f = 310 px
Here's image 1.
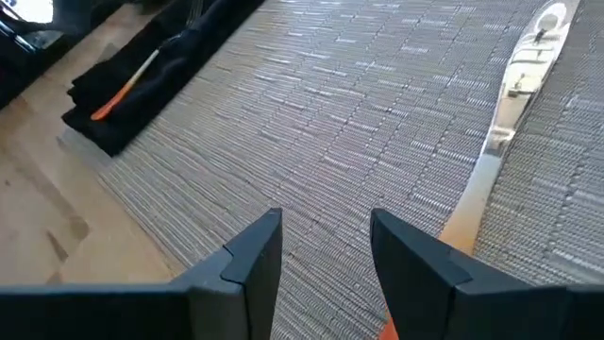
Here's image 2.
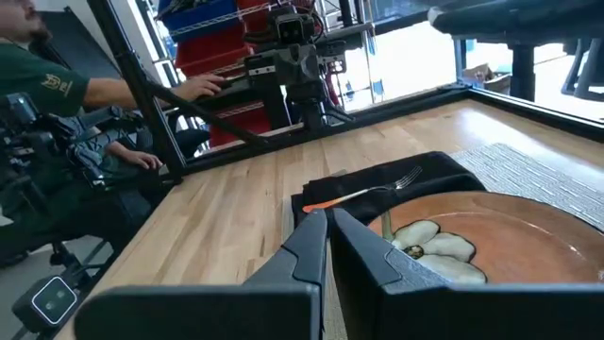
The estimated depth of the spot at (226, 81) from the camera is 108.3 cm.
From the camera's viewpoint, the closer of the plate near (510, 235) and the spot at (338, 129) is the plate near (510, 235).
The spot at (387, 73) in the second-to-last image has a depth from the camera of 19.3 cm.
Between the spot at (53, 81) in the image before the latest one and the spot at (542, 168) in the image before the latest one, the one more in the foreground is the spot at (542, 168) in the image before the latest one.
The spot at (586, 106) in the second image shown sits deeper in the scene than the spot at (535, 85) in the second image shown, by 54.2 cm.
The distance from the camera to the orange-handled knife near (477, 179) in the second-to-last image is 13.8 cm.
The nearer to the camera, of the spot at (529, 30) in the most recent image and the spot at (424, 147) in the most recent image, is the spot at (424, 147) in the most recent image.
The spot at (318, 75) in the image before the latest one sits 21.6 cm from the camera.
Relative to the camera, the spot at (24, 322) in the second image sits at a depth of 34.1 cm.
